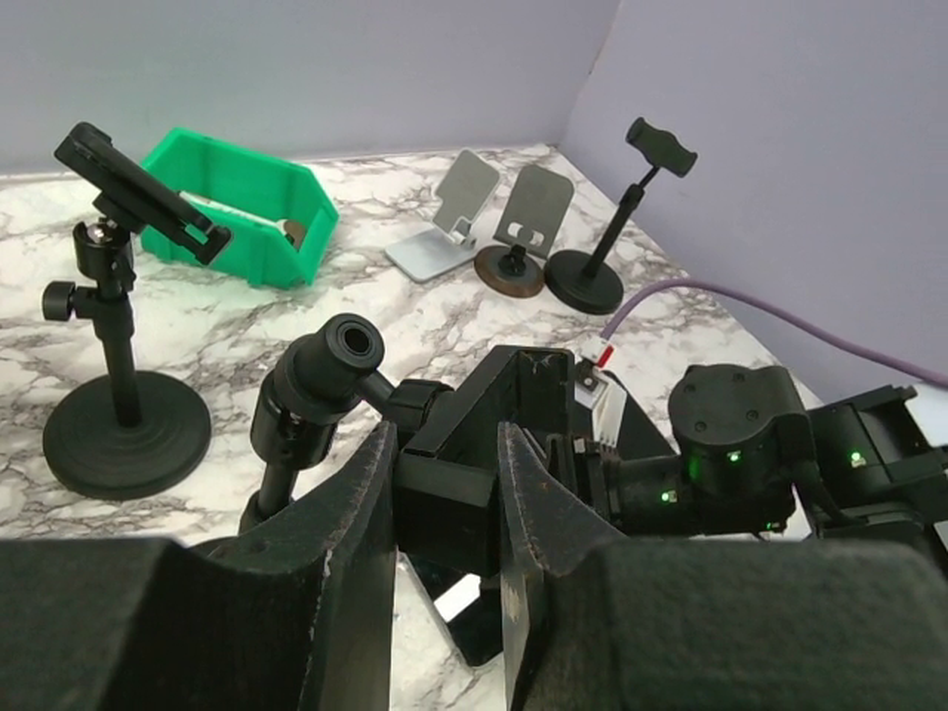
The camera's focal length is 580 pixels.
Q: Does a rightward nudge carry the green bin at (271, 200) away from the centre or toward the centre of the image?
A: Toward the centre.
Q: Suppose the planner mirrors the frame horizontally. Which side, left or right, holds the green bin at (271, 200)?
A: Right.
